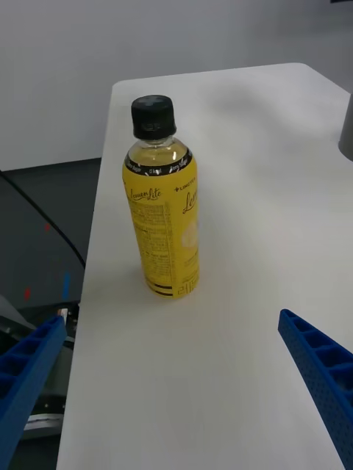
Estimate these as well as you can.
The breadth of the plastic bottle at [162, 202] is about 6 centimeters.
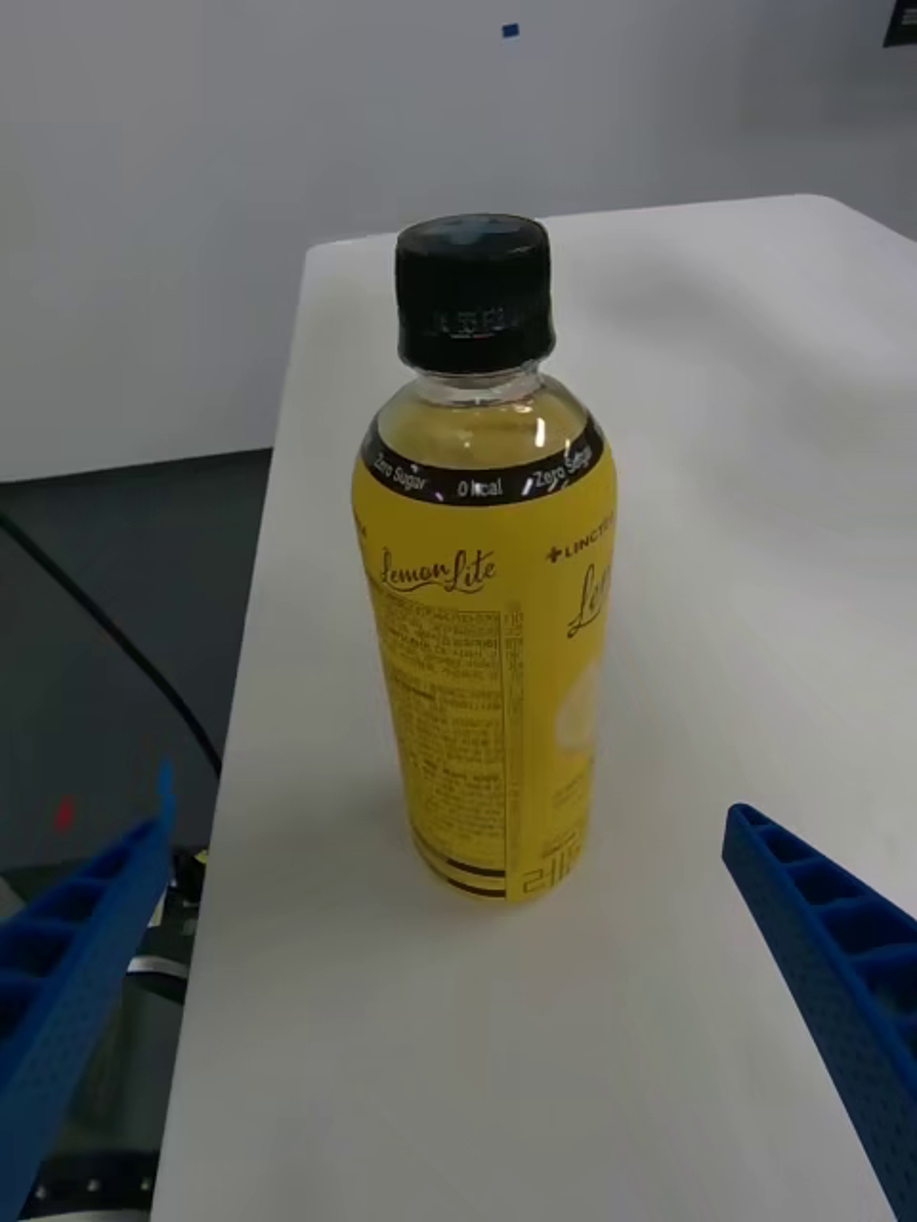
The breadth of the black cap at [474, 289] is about 3 centimeters.
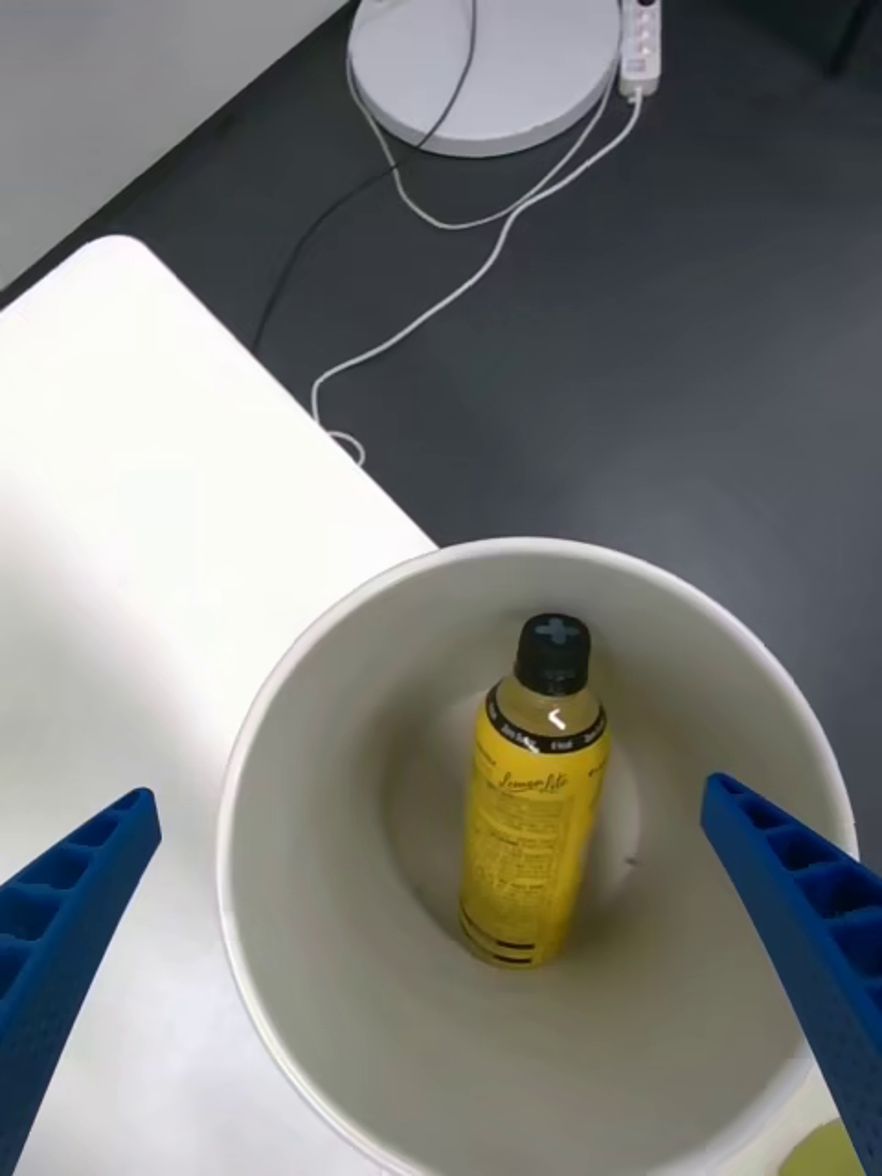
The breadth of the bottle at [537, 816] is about 6 centimeters.
